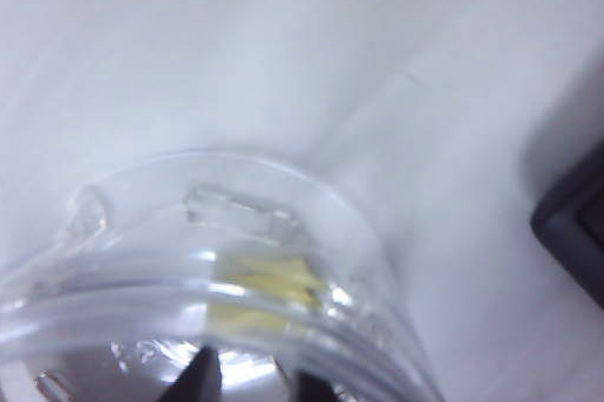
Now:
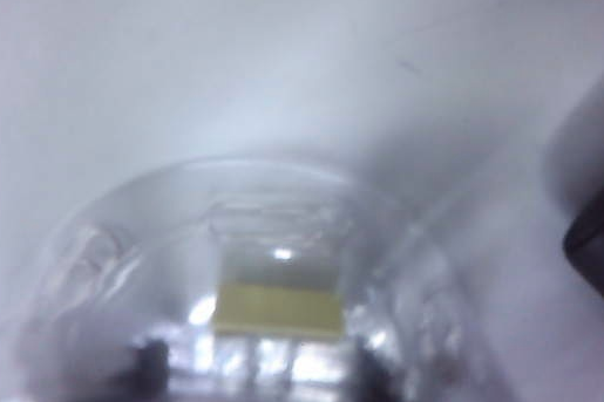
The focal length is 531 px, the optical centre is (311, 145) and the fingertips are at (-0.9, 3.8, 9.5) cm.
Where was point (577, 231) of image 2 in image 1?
[541, 210]
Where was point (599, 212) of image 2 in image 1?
[559, 193]
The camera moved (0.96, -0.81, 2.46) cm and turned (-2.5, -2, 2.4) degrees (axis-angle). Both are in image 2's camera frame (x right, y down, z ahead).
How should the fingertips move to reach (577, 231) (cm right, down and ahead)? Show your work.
Match in image 1: (541, 210)
Lens distortion: small
With the camera's turn undone = (541, 210) rotated by (2.5, 2, -2.4) degrees = (564, 177)
Disparity in y = 177 - 231 = -54 px
Pixels from centre = 177 - 145 = 32 px
Depth = (focal length × move down - pixels from centre × move ahead) / disparity = (531 × (-0.81) - 32 × 2.46) / (-54) = (-430.11 - 78.72) / (-54) = -508.83 / (-54) = 9.4 cm
Right of the camera = (x - centre x) × depth / focal length = (577 - 311) × 9.4 / 531 = 4.7 cm
Down from the camera = (y - centre y) × depth / focal length = (231 - 145) × 9.4 / 531 = 1.5 cm
Offset = (right, down, depth) - fingertips = (4.7, 1.5, 9.4) - (-0.9, 3.8, 9.5) = (5.6, -2.3, -0.1) cm
Between the fingers? no
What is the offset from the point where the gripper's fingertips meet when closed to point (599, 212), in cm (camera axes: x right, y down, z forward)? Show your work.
Match in image 1: (559, 193)
Lens distortion: small
With the camera's turn undone = (559, 193) rotated by (2.5, 2, -2.4) degrees = (583, 159)
Disparity in y = 159 - 212 = -53 px
Pixels from centre = 159 - 145 = 14 px
Depth = (focal length × move down - pixels from centre × move ahead) / disparity = (531 × (-0.81) - 14 × 2.46) / (-53) = (-430.11 - 34.44) / (-53) = -464.55 / (-53) = 8.8 cm
Right of the camera = (x - centre x) × depth / focal length = (599 - 311) × 8.8 / 531 = 4.8 cm
Down from the camera = (y - centre y) × depth / focal length = (212 - 145) × 8.8 / 531 = 1.1 cm
Offset = (right, down, depth) - fingertips = (4.8, 1.1, 8.8) - (-0.9, 3.8, 9.5) = (5.7, -2.7, -0.7) cm
Between the fingers? no
